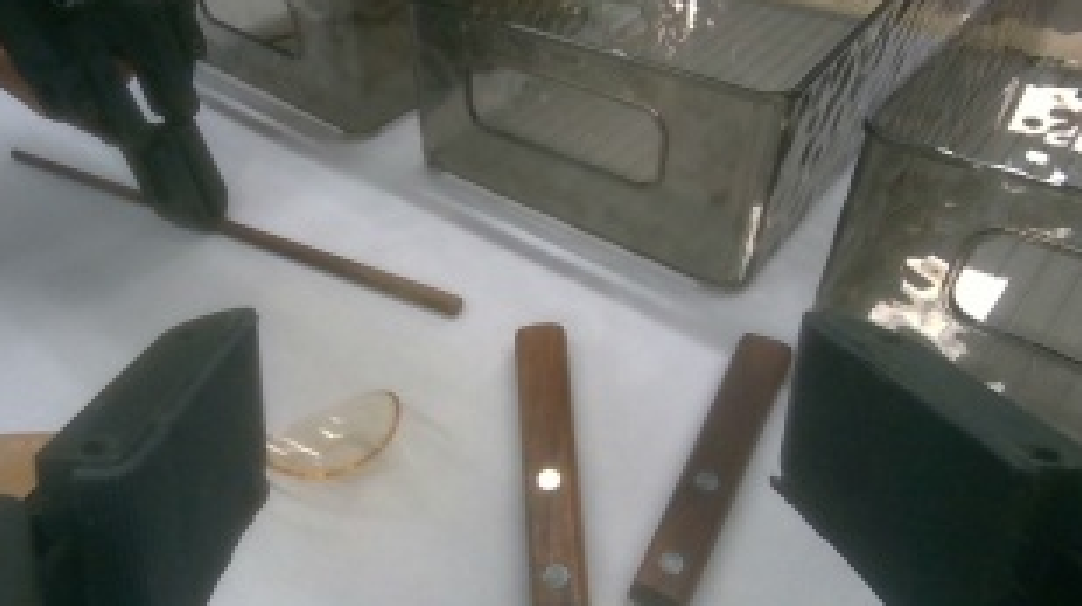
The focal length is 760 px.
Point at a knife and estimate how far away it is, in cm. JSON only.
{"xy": [688, 527], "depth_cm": 19.1}
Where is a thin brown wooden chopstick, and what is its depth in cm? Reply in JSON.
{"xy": [309, 257], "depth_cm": 29.3}
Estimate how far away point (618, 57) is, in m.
0.24
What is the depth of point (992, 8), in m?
0.25
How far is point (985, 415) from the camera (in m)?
0.07
